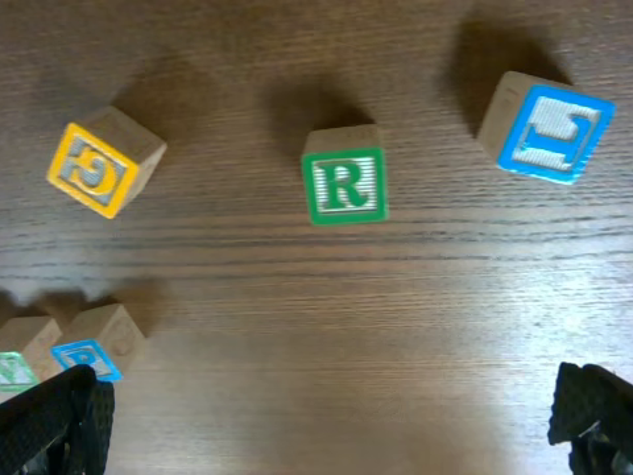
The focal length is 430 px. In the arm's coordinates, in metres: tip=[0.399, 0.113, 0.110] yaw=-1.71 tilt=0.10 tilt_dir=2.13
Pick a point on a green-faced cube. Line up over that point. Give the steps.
Green-faced cube: pixel (344, 172)
Where the gripper would land: (328, 220)
Error right in the image ≈ 0.006 m
Error up in the image ≈ 0.020 m
Image right, in the arm's axes = (cos(yaw), sin(yaw)) = (cos(-1.71), sin(-1.71)) = (-0.139, -0.990)
Image up, in the arm's axes = (-sin(yaw), cos(yaw)) = (0.990, -0.139)
Move = error right · image right + error up · image up = 0.006 · (-0.139, -0.990) + 0.020 · (0.990, -0.139) = (0.019, -0.009) m
New position = tip + move = (0.399, 0.113) + (0.019, -0.009) = (0.418, 0.104) m
Distance to move = √(0.019² + (-0.009)²) = 0.021 m
Already lined up (within 0.02 m)? 0.021 ≥ 0.02, so no
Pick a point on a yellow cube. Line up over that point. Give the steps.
Yellow cube: pixel (110, 152)
Where the gripper would land: (328, 220)
Error right in the image ≈ -0.085 m
Error up in the image ≈ 0.025 m
Image right, in the arm's axes = (cos(yaw), sin(yaw)) = (cos(-1.71), sin(-1.71)) = (-0.139, -0.990)
Image up, in the arm's axes = (-sin(yaw), cos(yaw)) = (0.990, -0.139)
Move = error right · image right + error up · image up = -0.085 · (-0.139, -0.990) + 0.025 · (0.990, -0.139) = (0.037, 0.081) m
New position = tip + move = (0.399, 0.113) + (0.037, 0.081) = (0.436, 0.194) m
Distance to move = √(0.037² + 0.081²) = 0.089 m
Already lined up (within 0.02 m)? 0.089 ≥ 0.02, so no
